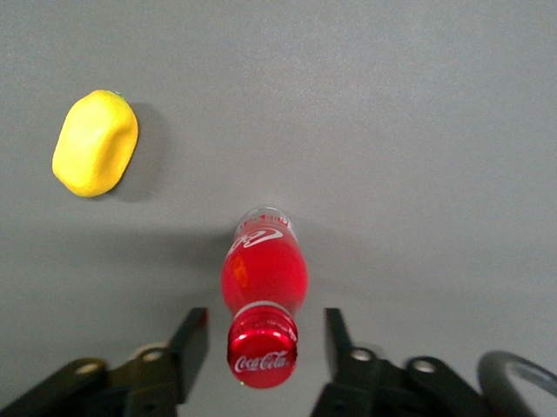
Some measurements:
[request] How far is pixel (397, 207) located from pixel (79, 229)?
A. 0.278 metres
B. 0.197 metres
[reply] A
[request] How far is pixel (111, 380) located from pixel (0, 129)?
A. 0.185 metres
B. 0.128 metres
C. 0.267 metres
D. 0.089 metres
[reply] C
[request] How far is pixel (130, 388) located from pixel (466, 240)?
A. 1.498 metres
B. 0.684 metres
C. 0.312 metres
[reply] C
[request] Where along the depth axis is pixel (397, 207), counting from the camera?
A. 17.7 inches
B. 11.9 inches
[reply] B
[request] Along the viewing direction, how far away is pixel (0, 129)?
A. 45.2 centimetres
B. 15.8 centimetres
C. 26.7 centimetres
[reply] C
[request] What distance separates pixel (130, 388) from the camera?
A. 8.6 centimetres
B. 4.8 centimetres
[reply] A
